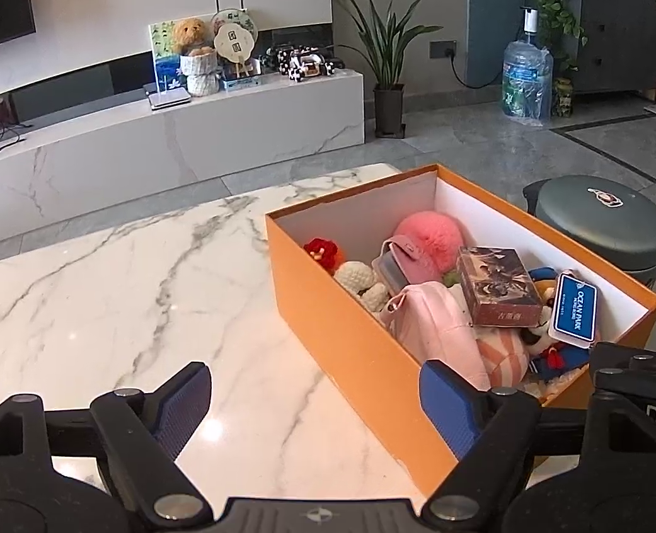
Relative to the camera, point <11, 238> sits at a depth of 1.4 metres.
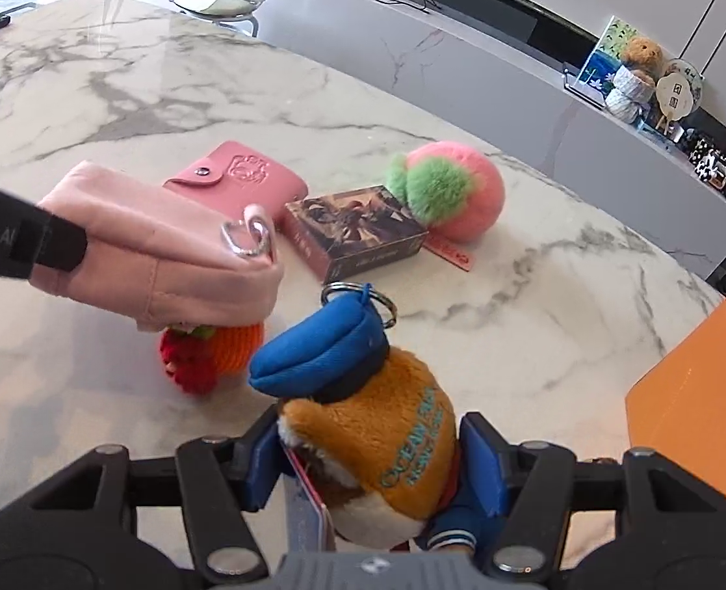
Relative to the camera, point <169, 160> sits at a depth of 0.3 metres.
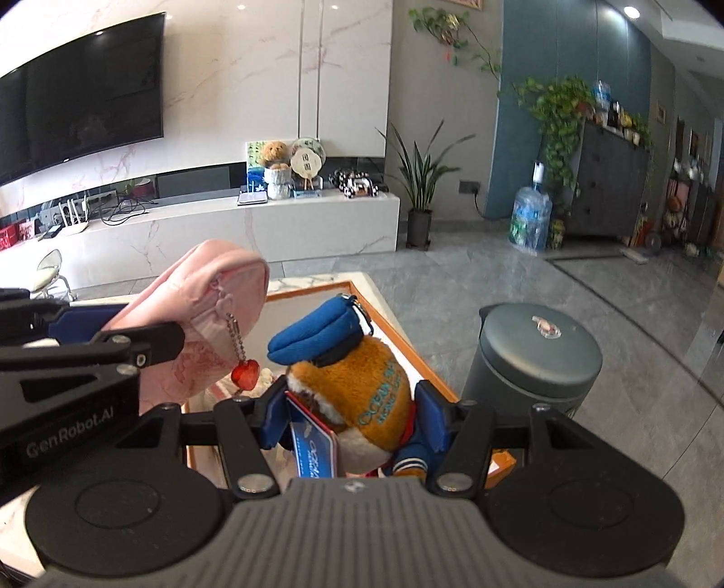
Relative to the camera, point <130, 97> sits at a depth of 1.1 metres.
